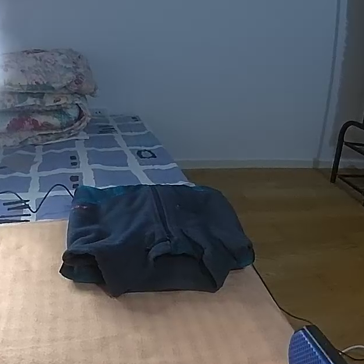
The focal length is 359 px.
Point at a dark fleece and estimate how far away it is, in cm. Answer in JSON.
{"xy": [159, 242], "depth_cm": 54.3}
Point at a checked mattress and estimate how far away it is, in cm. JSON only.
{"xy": [112, 157], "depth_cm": 110.6}
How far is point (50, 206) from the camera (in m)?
0.808
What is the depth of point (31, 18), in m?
1.471
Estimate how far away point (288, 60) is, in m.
1.737
